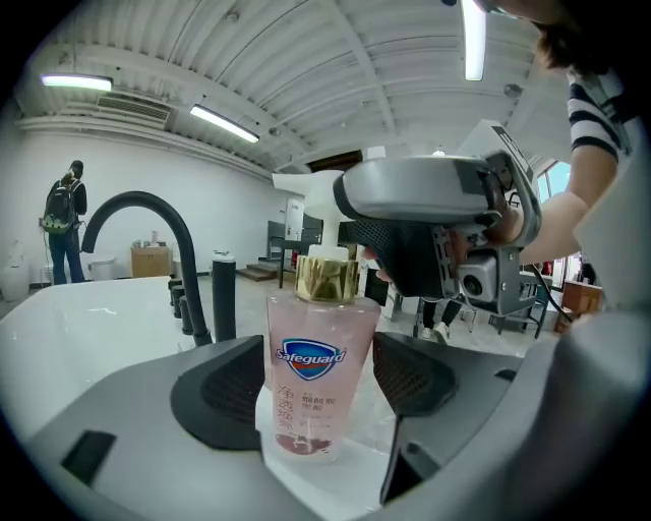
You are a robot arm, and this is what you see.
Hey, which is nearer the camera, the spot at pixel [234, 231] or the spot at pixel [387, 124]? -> the spot at pixel [387, 124]
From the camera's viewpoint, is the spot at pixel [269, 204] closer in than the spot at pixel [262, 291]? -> no
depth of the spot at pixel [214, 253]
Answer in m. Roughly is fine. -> approximately 2.7m
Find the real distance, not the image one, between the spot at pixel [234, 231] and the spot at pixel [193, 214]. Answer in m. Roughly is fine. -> approximately 1.0m
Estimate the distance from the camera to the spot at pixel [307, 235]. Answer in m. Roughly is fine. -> approximately 3.1m
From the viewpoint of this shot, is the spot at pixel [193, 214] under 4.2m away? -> yes
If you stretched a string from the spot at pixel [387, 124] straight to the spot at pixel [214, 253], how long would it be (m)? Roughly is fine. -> approximately 3.8m
